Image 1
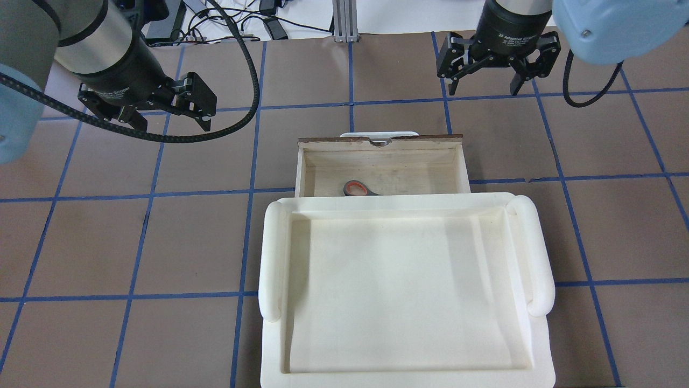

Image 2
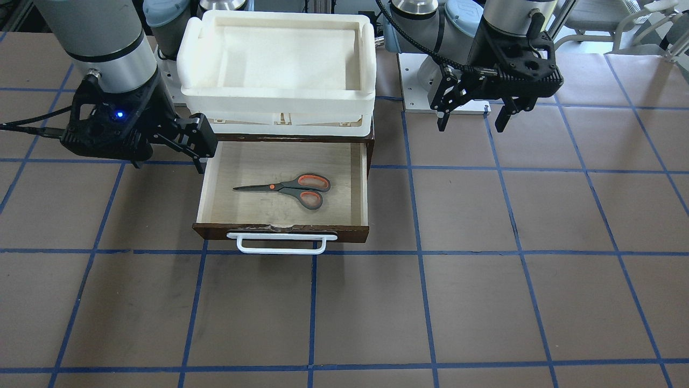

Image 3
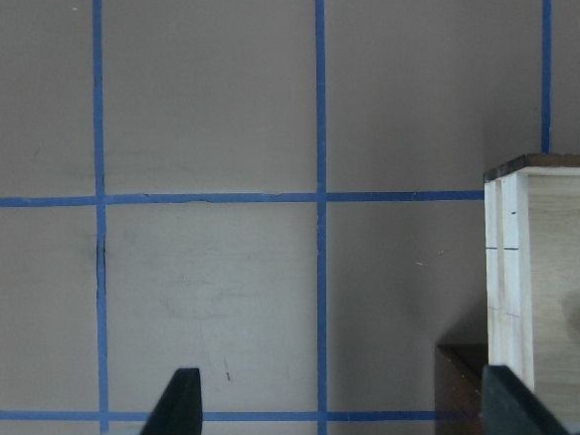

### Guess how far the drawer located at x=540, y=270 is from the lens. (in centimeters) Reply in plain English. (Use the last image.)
Looks like 37.6 cm.

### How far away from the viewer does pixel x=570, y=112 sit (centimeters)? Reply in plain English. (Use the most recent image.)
The depth is 48.3 cm.

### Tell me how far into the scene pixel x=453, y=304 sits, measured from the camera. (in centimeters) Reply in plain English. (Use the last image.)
Approximately 49.6 cm.

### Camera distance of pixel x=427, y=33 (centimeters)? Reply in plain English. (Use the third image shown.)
Roughly 48.8 cm from the viewpoint.

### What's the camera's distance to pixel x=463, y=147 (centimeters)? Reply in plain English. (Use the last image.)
49.0 cm.

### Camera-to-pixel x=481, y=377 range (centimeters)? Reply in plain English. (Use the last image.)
It's roughly 40.1 cm from the lens.

